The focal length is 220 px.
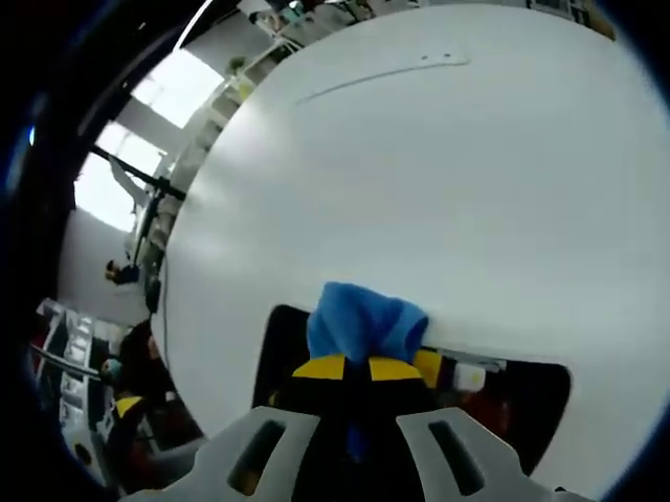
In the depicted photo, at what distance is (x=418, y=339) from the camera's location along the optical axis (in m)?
0.12

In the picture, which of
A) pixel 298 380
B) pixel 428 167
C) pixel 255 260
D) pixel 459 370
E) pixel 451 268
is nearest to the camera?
pixel 298 380

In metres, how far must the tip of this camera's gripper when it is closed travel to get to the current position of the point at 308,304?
0.07

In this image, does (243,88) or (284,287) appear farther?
(243,88)

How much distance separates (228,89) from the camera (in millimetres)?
2831

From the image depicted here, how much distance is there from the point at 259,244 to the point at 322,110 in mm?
212

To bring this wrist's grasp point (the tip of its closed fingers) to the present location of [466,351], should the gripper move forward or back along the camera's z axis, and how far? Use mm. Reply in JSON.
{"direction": "back", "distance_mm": 21}

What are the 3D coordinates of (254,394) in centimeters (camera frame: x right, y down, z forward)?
(-8.9, 13.1, 16.6)

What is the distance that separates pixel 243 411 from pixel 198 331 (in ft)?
0.50

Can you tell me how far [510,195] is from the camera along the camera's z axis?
118mm

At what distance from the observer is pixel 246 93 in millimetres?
2638

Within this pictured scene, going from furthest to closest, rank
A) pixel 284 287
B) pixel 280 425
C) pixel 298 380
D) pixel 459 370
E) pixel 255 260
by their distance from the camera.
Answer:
1. pixel 255 260
2. pixel 284 287
3. pixel 459 370
4. pixel 298 380
5. pixel 280 425

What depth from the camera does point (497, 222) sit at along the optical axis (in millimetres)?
119

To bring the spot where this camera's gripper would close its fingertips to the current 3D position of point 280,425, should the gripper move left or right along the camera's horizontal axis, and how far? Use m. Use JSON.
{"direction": "left", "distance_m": 0.033}

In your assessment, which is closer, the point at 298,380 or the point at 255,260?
the point at 298,380

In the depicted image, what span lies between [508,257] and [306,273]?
0.502ft

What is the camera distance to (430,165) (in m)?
0.16

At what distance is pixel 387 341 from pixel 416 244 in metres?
0.07

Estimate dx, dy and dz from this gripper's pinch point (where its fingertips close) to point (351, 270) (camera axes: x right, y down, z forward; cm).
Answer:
(-1.0, -4.5, 3.5)

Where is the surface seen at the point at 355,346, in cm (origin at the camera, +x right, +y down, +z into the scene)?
(0.3, 4.5, 10.4)

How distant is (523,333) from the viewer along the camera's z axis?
0.09m

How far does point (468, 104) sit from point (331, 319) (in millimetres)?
225

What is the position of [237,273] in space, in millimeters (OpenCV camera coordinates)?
(-134, 20, 240)

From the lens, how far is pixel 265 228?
9.28 inches

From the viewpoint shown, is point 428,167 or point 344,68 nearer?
point 428,167

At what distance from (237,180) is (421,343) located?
368 millimetres

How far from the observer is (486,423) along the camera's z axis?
8.0cm
